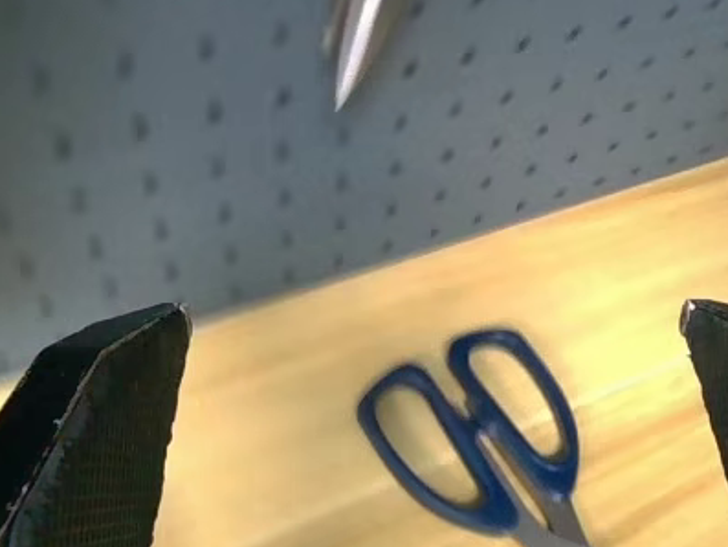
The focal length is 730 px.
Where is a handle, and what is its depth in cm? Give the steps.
Pixel: (488, 516)
Endpoints: (374, 384), (506, 531)
Apparent size = sqrt((506 - 374)^2 + (531 - 384)^2) = 198 px
Real size: about 7.6 cm
Depth = focal length * real size / apparent size = 730 * 7.6 / 198 = 28.0 cm
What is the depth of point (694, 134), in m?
0.373
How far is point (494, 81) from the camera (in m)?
0.286
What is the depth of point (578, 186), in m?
0.364
